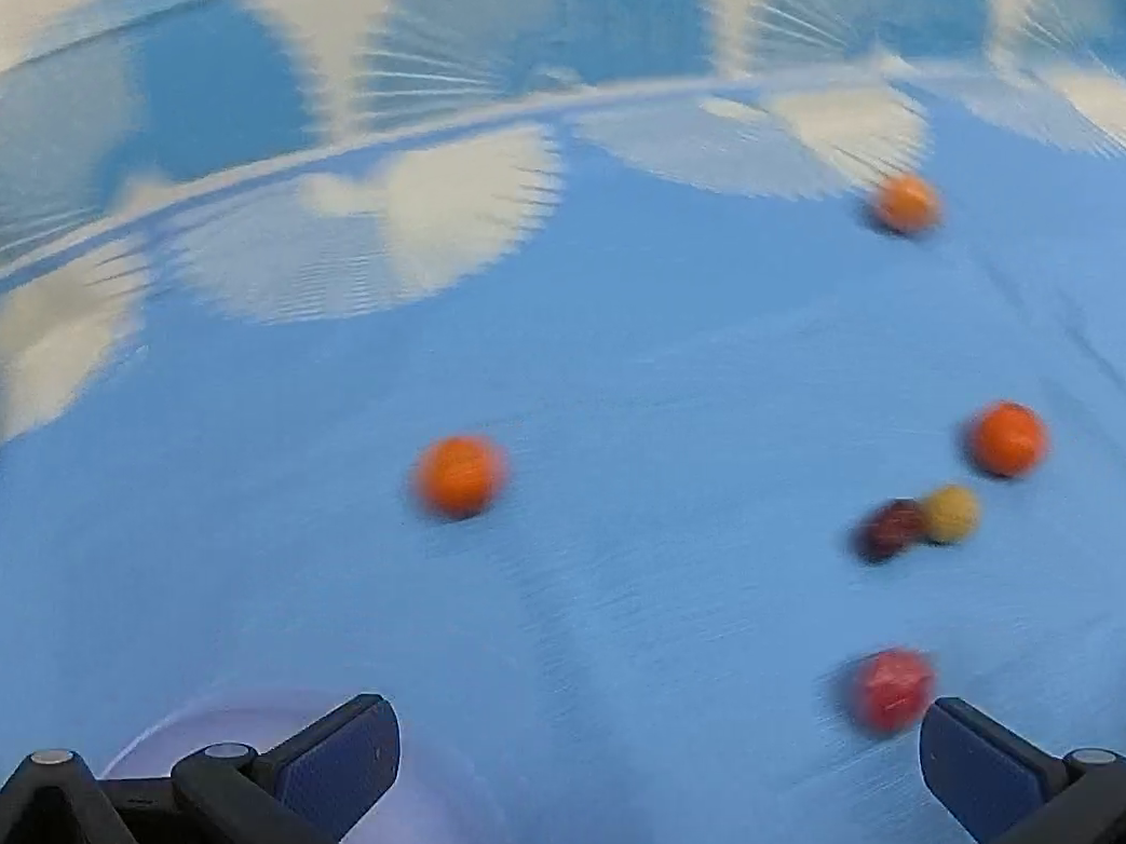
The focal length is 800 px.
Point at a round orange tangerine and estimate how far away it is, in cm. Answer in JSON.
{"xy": [458, 477], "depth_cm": 35.9}
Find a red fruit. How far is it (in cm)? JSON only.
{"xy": [895, 682], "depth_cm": 29.2}
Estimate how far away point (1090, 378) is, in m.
0.42
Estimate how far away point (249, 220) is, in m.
0.48
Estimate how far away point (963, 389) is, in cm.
41.5
